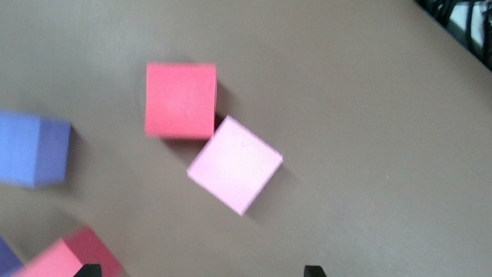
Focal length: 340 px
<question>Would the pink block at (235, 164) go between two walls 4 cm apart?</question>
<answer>No</answer>
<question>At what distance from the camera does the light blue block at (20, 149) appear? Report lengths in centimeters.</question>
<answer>29.7 cm</answer>
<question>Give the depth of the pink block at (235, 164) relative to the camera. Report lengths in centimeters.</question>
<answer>29.8 cm</answer>
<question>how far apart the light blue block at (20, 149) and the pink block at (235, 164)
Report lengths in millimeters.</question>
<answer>189 mm</answer>
